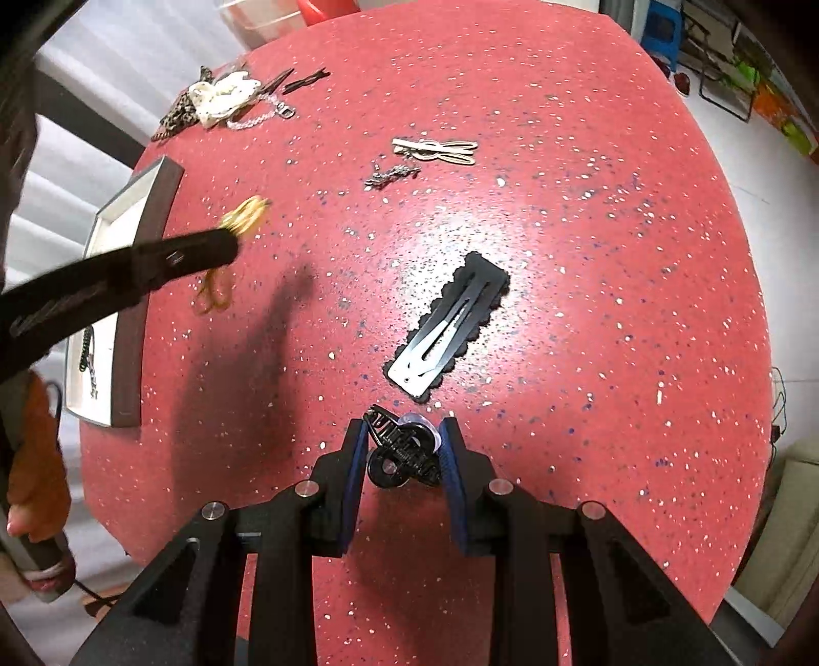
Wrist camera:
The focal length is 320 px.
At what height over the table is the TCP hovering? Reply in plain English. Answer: I'd estimate 1.2 in.
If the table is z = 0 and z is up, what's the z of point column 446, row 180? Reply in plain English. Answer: Its height is 0.0 in.
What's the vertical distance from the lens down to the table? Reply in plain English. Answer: It's 6.3 in up.
